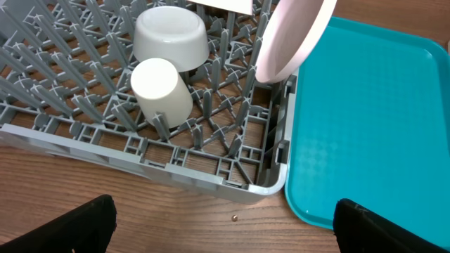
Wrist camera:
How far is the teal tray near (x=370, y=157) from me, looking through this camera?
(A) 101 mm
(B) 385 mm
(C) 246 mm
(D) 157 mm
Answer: B
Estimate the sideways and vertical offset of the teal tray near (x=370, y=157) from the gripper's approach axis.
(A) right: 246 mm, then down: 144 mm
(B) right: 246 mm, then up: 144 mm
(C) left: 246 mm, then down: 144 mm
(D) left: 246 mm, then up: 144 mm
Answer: A
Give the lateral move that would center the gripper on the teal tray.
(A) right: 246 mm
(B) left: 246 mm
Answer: A
